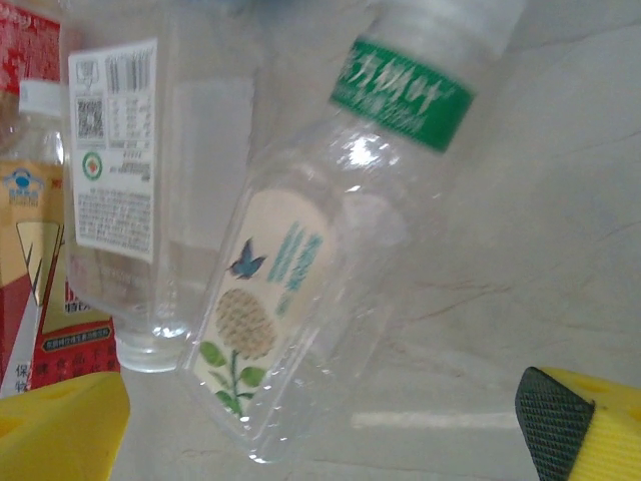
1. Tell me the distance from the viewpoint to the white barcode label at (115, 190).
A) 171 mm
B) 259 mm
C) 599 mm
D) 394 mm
A)
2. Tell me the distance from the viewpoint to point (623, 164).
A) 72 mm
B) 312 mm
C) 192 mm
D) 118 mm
D)
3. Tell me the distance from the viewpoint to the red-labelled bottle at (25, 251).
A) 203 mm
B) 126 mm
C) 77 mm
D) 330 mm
A)
